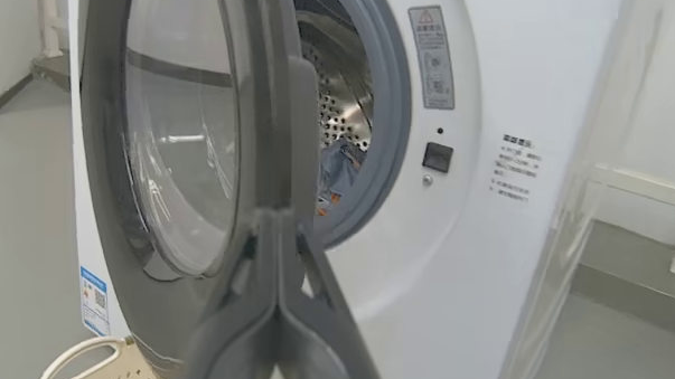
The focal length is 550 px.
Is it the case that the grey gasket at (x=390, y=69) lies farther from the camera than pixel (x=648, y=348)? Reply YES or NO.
NO.

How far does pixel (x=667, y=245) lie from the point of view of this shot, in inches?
48.5 in.

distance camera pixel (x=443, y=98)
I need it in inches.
17.1 in.

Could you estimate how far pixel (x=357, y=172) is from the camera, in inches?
19.9 in.

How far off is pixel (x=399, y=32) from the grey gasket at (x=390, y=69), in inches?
1.2 in.

